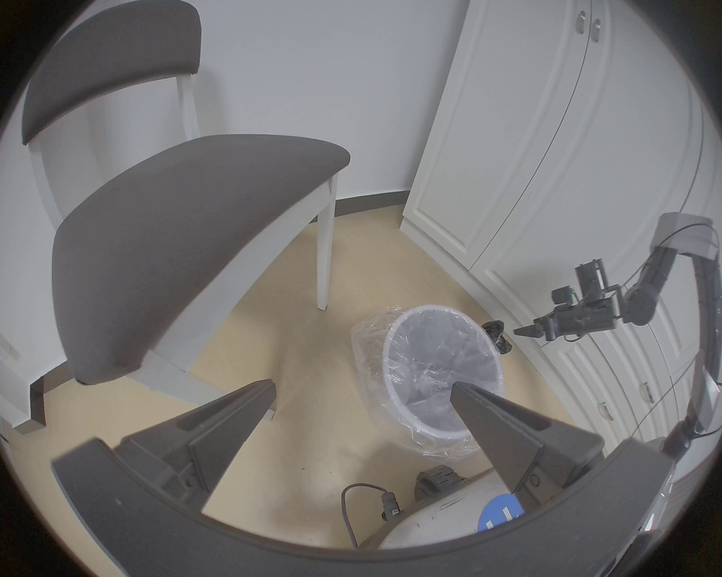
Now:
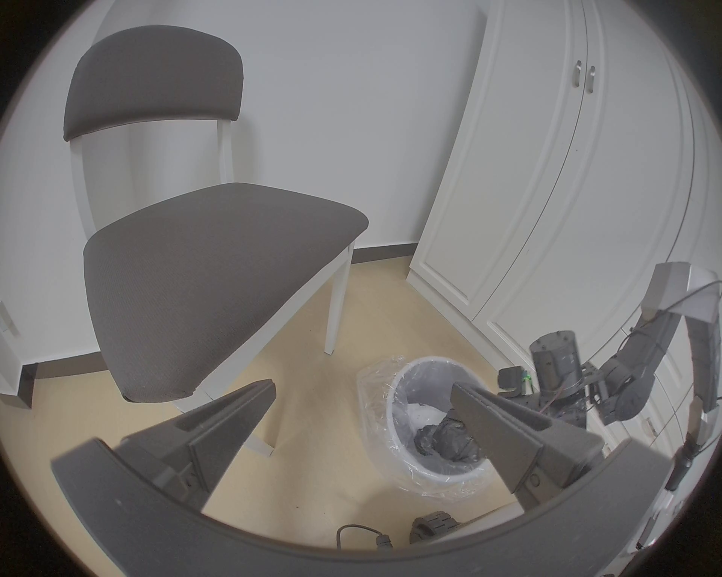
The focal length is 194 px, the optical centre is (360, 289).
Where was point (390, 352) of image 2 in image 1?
[385, 303]
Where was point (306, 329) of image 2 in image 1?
[297, 286]
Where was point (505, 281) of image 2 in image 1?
[505, 227]
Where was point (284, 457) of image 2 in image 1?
[286, 419]
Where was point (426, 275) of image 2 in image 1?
[421, 223]
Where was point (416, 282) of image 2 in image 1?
[410, 231]
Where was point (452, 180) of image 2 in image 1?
[447, 119]
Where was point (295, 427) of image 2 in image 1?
[293, 388]
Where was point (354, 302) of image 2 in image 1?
[345, 254]
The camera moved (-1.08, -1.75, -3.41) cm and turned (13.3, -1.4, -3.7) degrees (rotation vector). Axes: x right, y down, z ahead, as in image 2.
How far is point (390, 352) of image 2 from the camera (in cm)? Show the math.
In image 1: (385, 303)
Lens distortion: small
With the camera's turn undone = (385, 303) rotated by (-13.3, 1.4, 3.7) degrees = (389, 352)
Parallax in x = 389 − 390 = -1 px, too small to triangulate
Estimated depth ≈ 64.4 cm
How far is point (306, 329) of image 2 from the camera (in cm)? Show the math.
In image 1: (297, 286)
Lens distortion: small
With the camera's turn undone = (297, 286) rotated by (-13.3, 1.4, 3.7) degrees = (300, 327)
Parallax in x = 300 − 306 = -6 px, too small to triangulate
Estimated depth ≈ 64.8 cm
